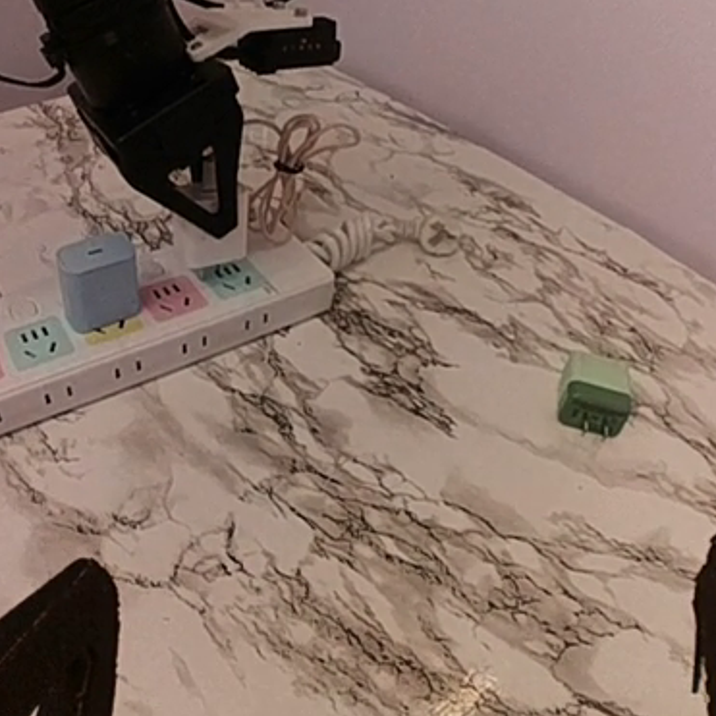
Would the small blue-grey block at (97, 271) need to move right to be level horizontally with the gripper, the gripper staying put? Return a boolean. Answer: true
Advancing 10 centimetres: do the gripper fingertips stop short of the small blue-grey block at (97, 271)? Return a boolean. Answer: true
